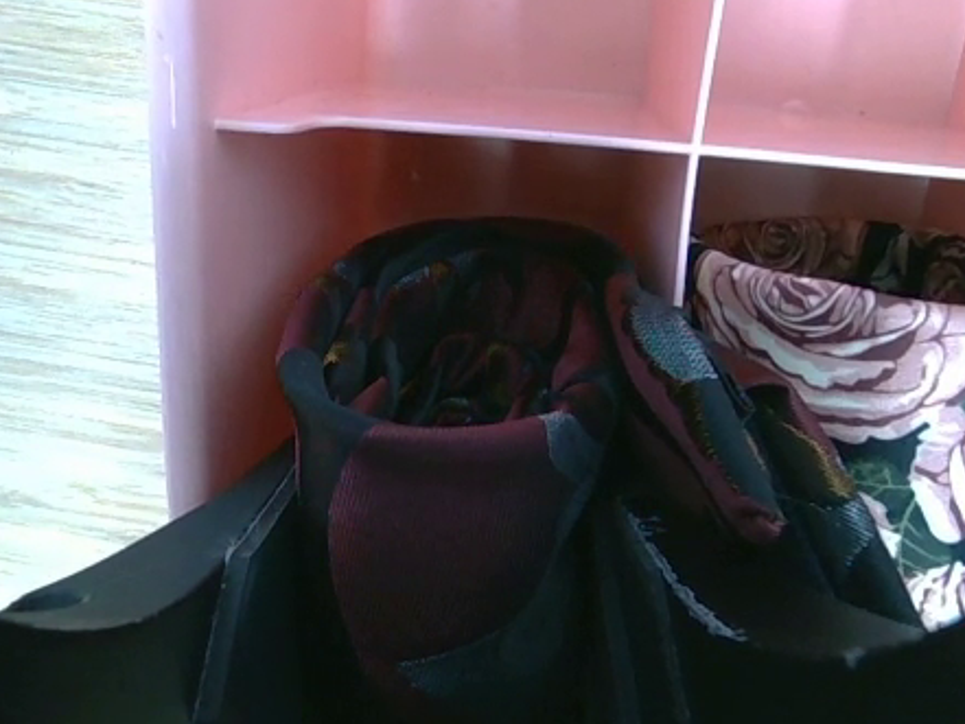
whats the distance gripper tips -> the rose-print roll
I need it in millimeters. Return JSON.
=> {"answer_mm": 80}
